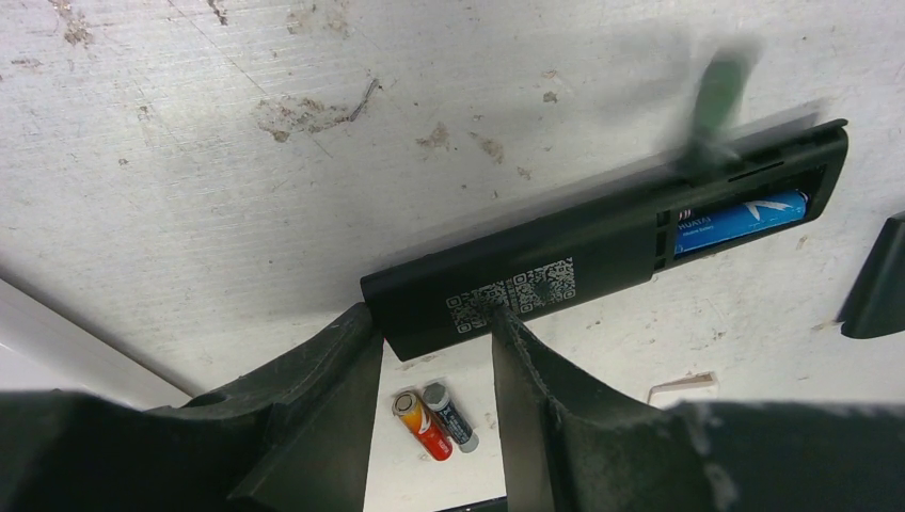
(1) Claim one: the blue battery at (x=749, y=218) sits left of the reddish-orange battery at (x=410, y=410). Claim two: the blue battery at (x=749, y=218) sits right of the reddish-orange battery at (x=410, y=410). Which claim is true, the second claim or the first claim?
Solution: the second claim
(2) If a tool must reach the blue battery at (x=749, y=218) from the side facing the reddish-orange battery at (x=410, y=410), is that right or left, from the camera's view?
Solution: left
